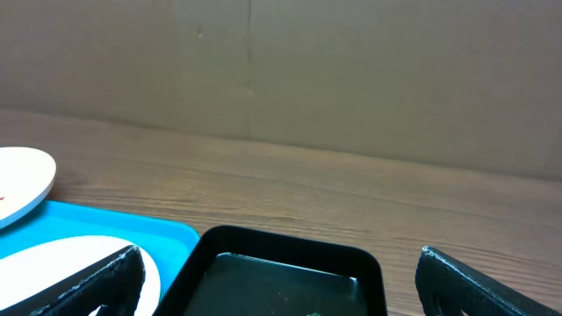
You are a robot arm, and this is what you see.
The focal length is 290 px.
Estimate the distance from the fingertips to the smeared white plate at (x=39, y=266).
about 0.314 metres
